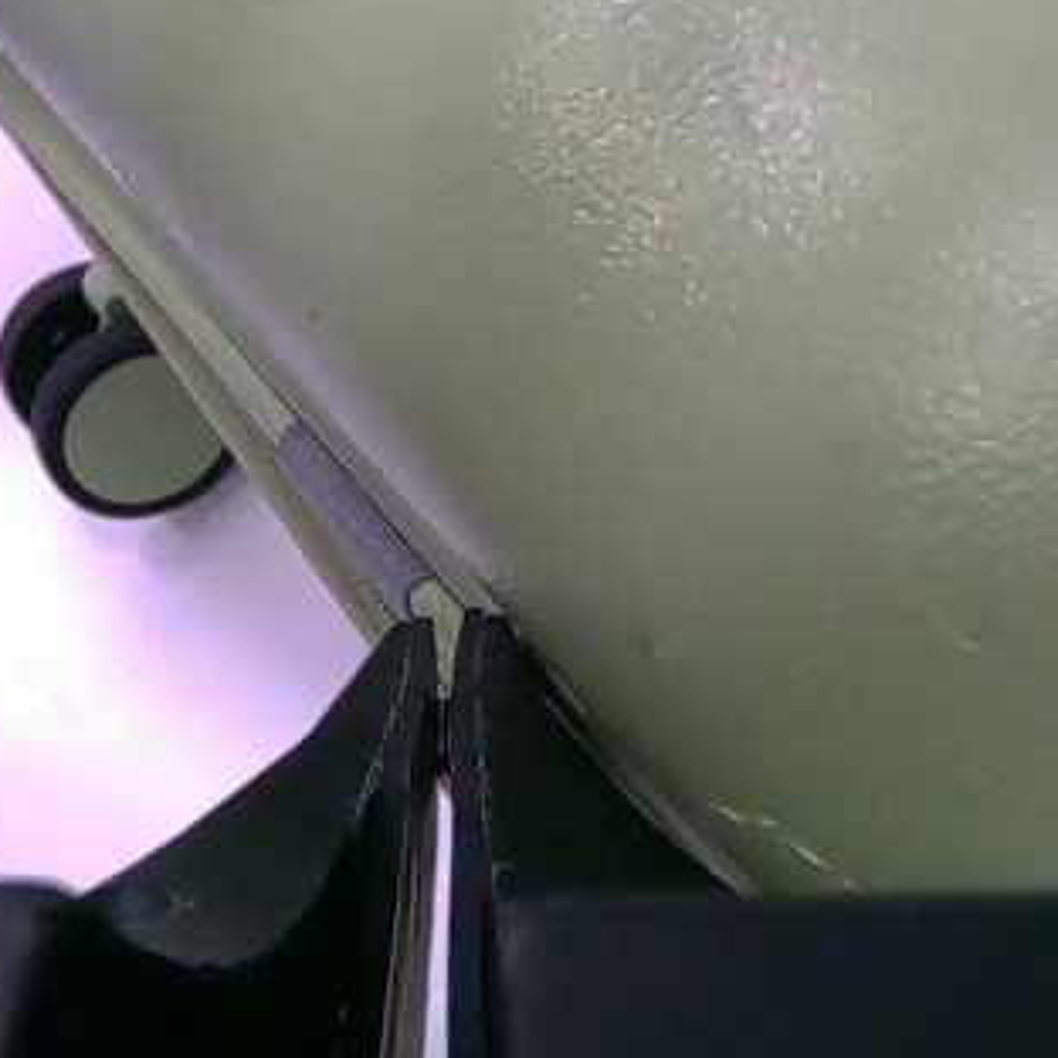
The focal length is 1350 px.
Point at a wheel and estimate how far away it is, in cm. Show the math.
Position in the image: (52, 317)
Opposite edges: (5, 386), (84, 276)
Apparent span = √((84 − 5)² + (386 − 276)²) = 135 px
Real span ≈ 3.7 cm
Distance = focal length × real span ÷ apparent span = 1350 × 3.7 ÷ 135 = 37.0 cm
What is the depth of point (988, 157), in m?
0.076
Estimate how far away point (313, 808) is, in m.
0.092
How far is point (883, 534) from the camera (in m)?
0.081
